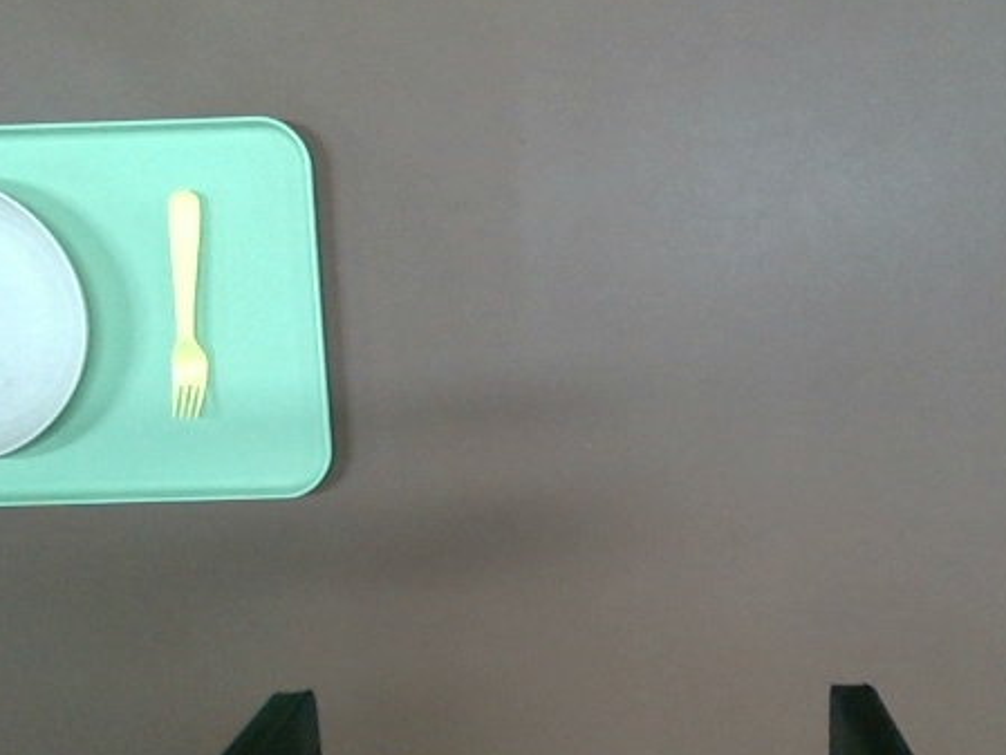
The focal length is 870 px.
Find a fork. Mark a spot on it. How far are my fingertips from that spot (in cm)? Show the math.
Where the fingertips would meet: pixel (575, 700), depth: about 16.4 cm
Fork: pixel (187, 305), depth: about 60.6 cm
Forward = object depth - fingertip depth = 60.6 - 16.4 = 44.2 cm
Right of the fingertips: about -30.2 cm
Down from the fingertips: about -11.5 cm
Distance = sqrt(forward^2 + right^2 + down^2) = sqrt(44.2^2 + (-30.2)^2 + (-11.5)^2) = 54.8 cm
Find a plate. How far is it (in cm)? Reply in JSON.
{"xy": [12, 325], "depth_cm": 60.8}
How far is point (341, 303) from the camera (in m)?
0.610
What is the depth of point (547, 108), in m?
0.592
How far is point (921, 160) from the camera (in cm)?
59.5
